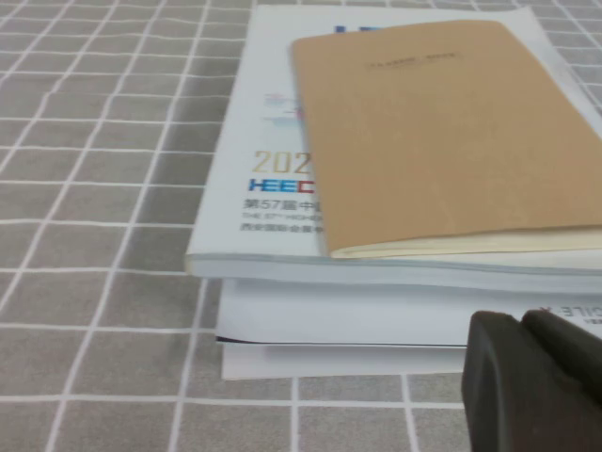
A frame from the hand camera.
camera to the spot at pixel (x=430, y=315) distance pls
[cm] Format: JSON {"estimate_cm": 25.9}
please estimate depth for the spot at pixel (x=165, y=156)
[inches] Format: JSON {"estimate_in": 15.0}
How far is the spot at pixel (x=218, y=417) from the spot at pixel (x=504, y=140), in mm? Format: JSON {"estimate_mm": 195}
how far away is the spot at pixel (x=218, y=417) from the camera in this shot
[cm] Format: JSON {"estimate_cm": 24.0}
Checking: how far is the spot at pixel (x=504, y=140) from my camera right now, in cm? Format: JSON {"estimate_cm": 29.7}
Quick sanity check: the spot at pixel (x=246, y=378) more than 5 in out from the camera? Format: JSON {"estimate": true}
